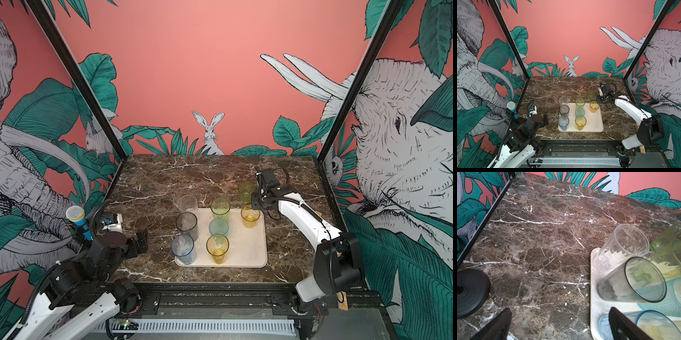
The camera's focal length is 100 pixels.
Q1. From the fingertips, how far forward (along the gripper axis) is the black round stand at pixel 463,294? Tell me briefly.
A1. 11.7 cm forward.

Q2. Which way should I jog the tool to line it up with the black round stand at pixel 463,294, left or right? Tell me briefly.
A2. Left, that's it.

